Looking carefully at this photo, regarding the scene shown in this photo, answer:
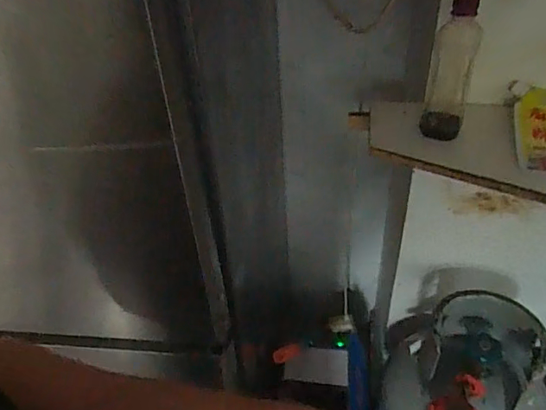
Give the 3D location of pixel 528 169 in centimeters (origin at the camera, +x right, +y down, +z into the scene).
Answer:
(32.7, -4.6, 63.3)

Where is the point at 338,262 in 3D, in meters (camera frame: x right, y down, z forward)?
(0.182, 0.163, 1.359)

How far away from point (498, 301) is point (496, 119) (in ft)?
1.06

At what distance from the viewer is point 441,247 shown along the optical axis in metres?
0.94

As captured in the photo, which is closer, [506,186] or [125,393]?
[125,393]

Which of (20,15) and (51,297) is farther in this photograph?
(51,297)

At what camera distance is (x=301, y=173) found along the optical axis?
1151 millimetres

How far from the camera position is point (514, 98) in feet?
2.36

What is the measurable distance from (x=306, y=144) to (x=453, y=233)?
1.203 feet

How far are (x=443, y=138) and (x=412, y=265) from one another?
1.175 ft

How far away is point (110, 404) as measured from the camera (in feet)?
1.05

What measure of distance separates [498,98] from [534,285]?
404 millimetres

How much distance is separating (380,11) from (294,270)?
80.3cm

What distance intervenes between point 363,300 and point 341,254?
16.0 centimetres

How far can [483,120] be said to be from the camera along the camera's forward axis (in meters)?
0.69

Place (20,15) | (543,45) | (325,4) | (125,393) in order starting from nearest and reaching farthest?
(125,393) < (20,15) < (543,45) < (325,4)

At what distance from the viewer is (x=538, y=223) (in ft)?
2.80

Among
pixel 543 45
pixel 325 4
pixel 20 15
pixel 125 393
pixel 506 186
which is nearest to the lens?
pixel 125 393

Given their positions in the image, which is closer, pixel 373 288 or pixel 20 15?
pixel 20 15

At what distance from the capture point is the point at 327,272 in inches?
54.64

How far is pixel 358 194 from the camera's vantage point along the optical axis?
119.5 centimetres

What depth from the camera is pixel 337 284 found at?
1405mm

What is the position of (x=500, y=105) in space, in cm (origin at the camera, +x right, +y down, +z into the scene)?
(33.3, -14.6, 72.2)
